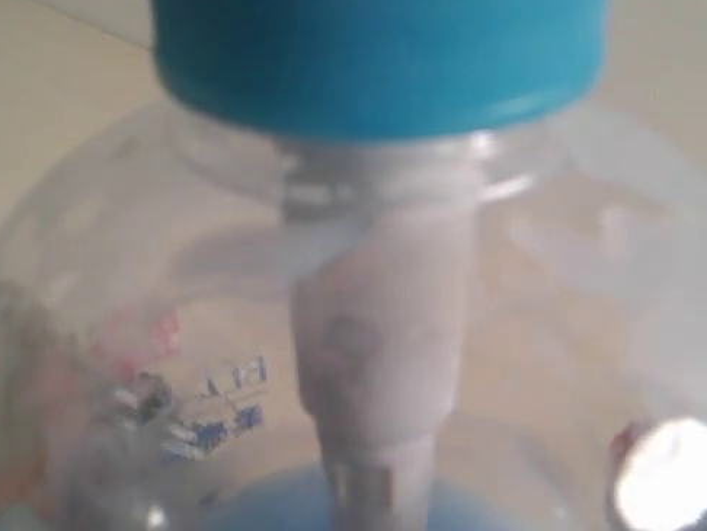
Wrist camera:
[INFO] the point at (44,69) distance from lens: 470 millimeters
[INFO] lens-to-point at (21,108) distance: 428 millimeters
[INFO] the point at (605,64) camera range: 410 millimeters
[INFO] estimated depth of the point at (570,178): 410 millimeters
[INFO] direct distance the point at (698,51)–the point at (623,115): 51 millimeters
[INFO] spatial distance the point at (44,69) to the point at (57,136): 83 millimeters
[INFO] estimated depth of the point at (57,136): 413 millimeters
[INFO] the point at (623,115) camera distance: 422 millimeters
